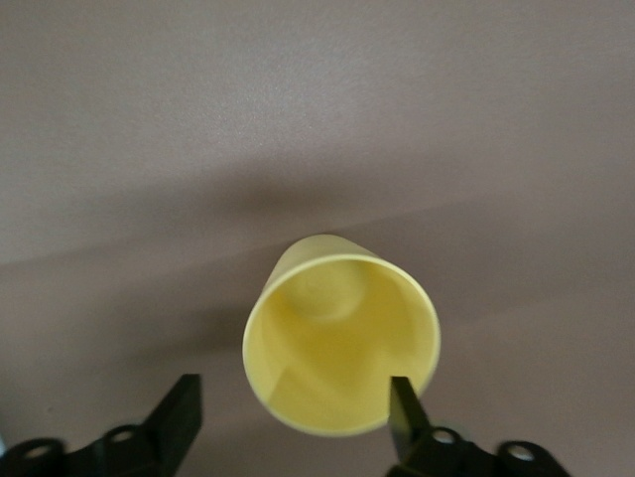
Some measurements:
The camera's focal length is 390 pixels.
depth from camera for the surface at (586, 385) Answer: 26.8 centimeters
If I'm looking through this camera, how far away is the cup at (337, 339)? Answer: 21.5 centimeters
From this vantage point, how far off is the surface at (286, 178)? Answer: 21.1 centimeters
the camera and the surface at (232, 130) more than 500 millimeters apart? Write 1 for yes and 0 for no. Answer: 0
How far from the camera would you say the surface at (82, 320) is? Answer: 21.9 centimeters
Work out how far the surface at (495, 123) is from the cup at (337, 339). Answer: 14.9 centimeters
